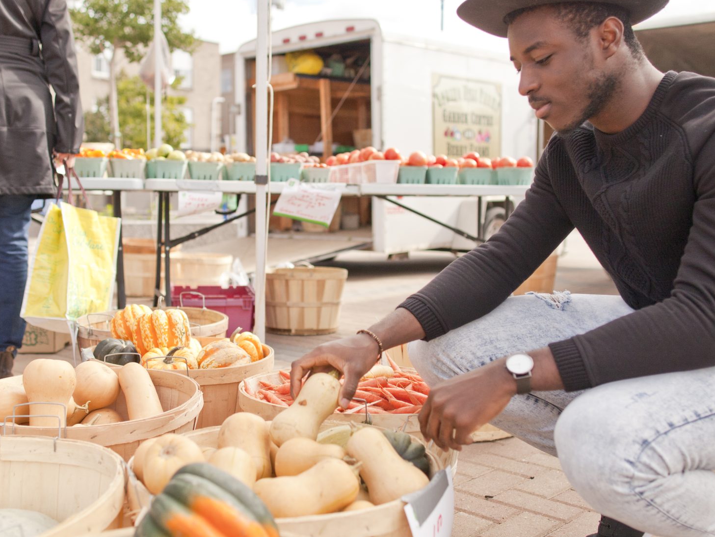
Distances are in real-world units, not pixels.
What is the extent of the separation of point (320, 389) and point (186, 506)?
0.86m

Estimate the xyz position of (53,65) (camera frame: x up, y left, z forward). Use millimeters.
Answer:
(1079, 1620, 4087)

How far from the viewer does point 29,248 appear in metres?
4.58

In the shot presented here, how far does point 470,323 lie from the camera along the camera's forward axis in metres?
2.49

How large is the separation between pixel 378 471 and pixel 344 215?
31.3 ft

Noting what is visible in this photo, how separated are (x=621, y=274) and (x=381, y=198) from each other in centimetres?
585

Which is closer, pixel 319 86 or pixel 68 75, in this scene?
pixel 68 75

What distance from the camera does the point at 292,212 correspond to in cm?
540

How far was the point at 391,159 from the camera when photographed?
670cm

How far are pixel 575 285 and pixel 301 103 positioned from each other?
197 inches

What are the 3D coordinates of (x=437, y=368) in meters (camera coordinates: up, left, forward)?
(-0.31, -0.25, 2.50)

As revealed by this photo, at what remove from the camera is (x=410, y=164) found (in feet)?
21.8

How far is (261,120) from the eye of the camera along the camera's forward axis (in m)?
4.82

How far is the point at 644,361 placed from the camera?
186 cm

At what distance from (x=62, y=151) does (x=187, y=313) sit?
1.13 metres

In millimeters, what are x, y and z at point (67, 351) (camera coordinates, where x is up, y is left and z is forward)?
(-580, 2025, 5412)

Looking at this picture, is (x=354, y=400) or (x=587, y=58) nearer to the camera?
(x=587, y=58)

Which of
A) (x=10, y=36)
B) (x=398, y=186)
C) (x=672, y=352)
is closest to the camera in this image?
(x=672, y=352)

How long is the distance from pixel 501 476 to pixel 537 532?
532 mm

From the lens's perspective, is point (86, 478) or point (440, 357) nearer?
point (86, 478)

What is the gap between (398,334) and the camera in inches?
94.2

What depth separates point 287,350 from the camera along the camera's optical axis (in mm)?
5564

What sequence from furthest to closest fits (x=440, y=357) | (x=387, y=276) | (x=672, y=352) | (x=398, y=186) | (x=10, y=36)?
(x=387, y=276) → (x=398, y=186) → (x=10, y=36) → (x=440, y=357) → (x=672, y=352)
